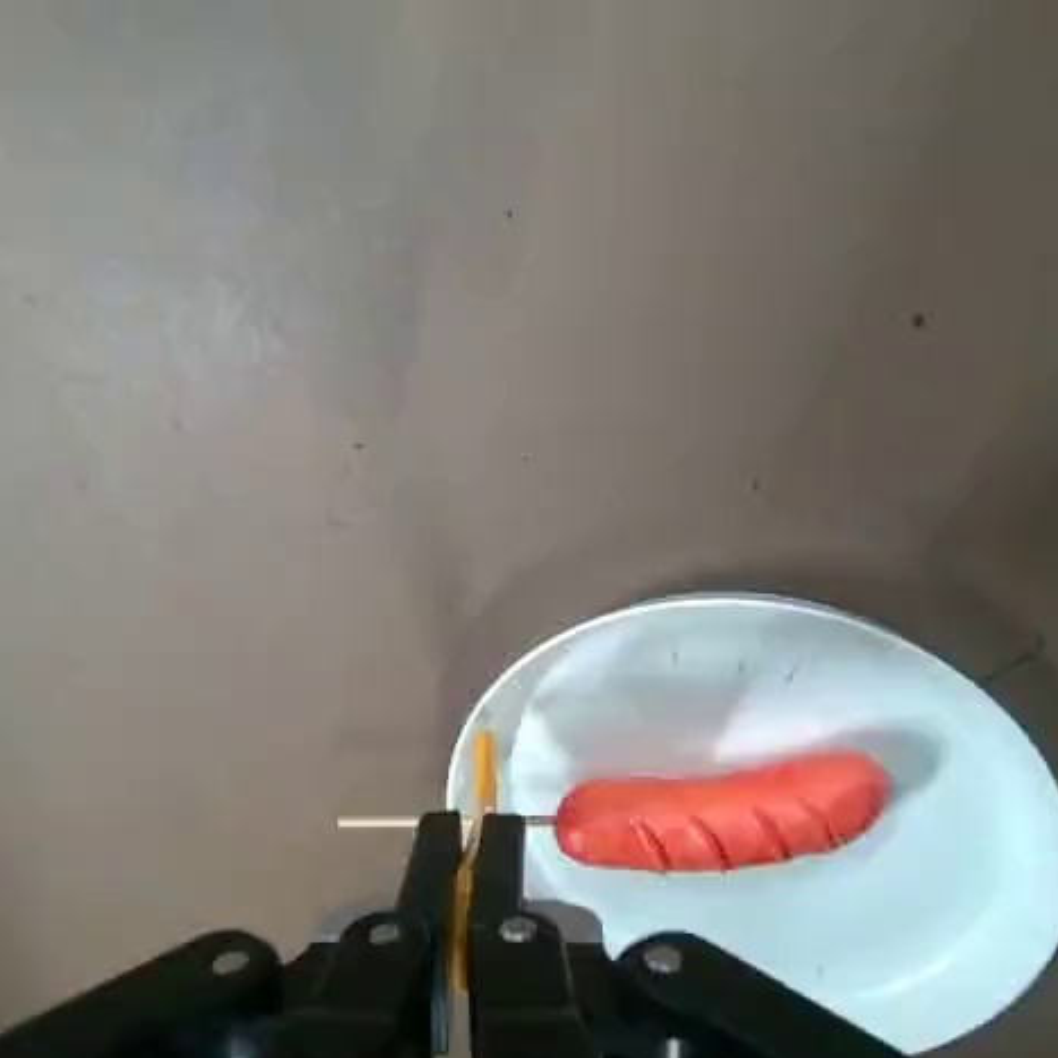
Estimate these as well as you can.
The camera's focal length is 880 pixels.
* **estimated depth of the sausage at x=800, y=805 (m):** 0.254
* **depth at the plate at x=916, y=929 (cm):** 27.5
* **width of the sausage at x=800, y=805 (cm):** 2.6
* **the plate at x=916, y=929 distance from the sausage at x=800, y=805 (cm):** 6.7
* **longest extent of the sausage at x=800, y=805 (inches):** 3.8
